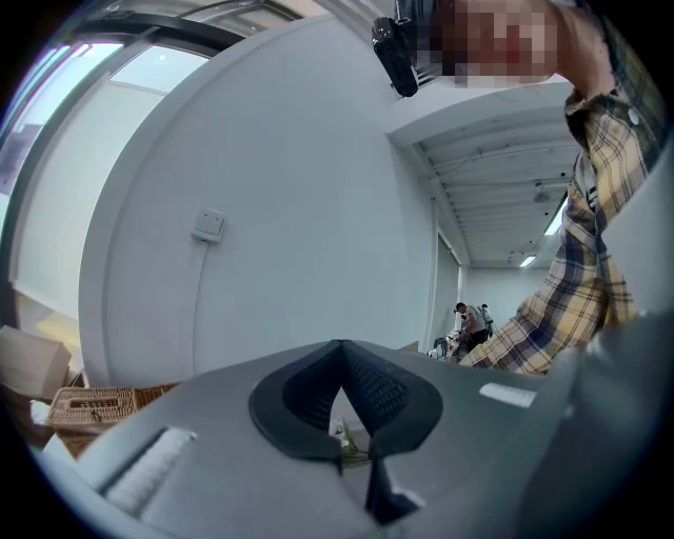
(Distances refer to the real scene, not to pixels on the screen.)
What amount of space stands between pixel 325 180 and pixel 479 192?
2349mm

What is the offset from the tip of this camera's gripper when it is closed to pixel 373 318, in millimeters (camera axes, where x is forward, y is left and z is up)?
(792, -190, -258)

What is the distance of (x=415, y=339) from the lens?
4.592 feet

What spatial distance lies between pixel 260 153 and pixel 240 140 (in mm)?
86

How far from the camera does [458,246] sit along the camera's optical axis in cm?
315.0

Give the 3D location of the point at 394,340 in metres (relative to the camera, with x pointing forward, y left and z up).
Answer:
(1.089, -0.407, -0.559)

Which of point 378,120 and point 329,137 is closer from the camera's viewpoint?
point 329,137

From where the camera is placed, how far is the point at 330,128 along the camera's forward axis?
68.7 centimetres

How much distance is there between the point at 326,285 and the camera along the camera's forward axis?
0.672 m

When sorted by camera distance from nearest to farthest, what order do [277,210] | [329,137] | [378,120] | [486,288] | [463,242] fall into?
[277,210] < [329,137] < [378,120] < [463,242] < [486,288]

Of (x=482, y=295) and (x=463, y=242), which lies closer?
(x=463, y=242)

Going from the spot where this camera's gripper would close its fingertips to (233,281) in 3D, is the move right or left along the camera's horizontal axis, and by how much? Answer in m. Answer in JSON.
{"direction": "left", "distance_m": 0.332}

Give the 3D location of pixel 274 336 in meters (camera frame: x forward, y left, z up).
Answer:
(0.510, 0.230, -0.249)

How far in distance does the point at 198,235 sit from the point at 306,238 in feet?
1.210

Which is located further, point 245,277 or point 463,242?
point 463,242

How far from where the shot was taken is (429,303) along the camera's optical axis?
64.77 inches

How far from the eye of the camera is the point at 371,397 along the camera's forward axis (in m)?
0.070

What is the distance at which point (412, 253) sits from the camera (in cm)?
130.2

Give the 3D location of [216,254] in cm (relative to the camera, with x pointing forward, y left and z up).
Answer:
(39.8, 36.2, 3.4)

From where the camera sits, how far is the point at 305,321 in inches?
23.56

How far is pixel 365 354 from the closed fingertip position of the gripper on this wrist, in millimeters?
22

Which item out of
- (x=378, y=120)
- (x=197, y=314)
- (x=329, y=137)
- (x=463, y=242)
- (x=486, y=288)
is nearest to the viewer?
(x=197, y=314)

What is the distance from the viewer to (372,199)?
90.9cm

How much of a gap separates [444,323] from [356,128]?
370.5 centimetres

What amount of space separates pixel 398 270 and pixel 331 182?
76.0 centimetres

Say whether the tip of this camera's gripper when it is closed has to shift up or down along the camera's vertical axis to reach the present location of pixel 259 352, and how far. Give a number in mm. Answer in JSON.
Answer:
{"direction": "down", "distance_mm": 242}

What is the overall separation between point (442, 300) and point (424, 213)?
6.441 ft
